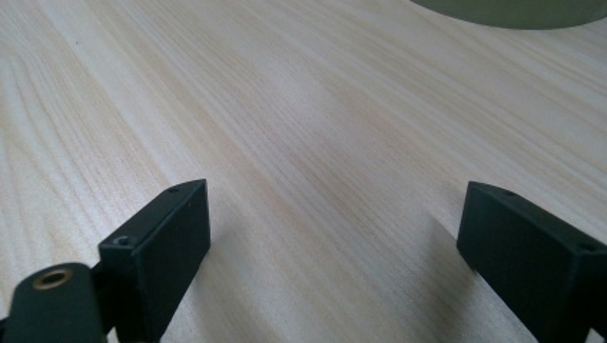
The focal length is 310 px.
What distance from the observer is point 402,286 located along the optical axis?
0.324 ft

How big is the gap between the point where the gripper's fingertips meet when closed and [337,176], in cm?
0.8

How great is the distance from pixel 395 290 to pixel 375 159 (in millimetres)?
48

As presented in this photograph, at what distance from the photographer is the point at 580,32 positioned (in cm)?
15.4

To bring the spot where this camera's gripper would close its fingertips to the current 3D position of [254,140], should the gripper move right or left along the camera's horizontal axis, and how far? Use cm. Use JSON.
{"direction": "left", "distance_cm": 2.9}

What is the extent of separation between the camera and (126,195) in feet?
0.377

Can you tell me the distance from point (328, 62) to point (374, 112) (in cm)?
3.5

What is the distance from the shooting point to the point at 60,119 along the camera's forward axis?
131mm

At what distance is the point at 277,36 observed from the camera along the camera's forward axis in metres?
0.155

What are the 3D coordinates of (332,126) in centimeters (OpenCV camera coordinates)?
(1.2, -1.9, 12.8)

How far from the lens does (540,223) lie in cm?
6.4

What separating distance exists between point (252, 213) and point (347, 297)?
0.042 metres

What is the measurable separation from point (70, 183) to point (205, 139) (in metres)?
0.052

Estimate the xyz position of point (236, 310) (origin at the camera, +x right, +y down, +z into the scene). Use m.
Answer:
(-0.020, 0.043, 0.096)

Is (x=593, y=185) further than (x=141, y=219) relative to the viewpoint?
Yes

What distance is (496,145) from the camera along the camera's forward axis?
12.4 cm

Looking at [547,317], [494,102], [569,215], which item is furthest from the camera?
[494,102]

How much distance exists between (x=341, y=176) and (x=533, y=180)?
0.236 feet

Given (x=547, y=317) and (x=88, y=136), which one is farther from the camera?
(x=88, y=136)

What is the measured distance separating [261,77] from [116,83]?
66 mm

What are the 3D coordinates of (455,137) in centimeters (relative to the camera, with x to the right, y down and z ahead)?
(6.2, -1.4, 12.5)

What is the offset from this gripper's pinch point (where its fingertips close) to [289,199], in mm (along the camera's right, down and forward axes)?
(-14, 4, 1)

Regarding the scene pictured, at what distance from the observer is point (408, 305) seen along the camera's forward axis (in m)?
0.096

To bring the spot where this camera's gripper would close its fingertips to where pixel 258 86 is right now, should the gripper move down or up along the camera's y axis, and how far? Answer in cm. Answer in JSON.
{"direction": "up", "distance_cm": 4.5}

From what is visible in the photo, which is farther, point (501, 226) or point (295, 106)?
point (295, 106)

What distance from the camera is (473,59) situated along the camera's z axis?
146 mm

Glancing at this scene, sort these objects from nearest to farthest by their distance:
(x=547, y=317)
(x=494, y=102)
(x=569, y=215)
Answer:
(x=547, y=317) < (x=569, y=215) < (x=494, y=102)
